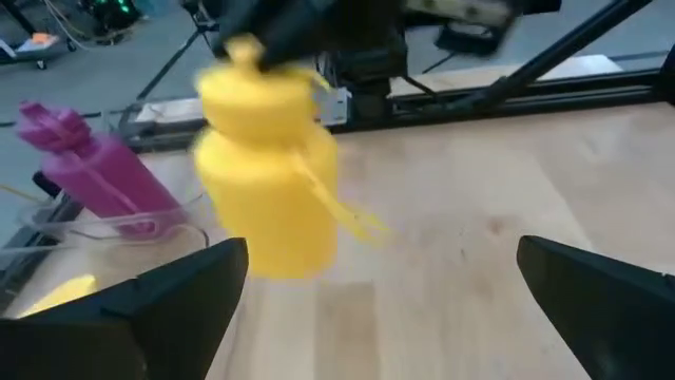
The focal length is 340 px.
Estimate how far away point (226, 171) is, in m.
0.167
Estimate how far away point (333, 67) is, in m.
0.464
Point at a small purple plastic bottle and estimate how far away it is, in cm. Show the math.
Pixel: (92, 165)
Endpoints: (75, 199), (119, 140)
Size in pixels = sqrt((119 - 75)^2 + (199 - 140)^2) = 74 px
Physical size: about 7.3 cm
Depth = focal length * physical size / size in pixels = 340 * 7.3 / 74 = 33.5 cm
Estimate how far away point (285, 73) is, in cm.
15.8
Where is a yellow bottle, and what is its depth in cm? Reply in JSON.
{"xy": [266, 151], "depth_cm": 16.6}
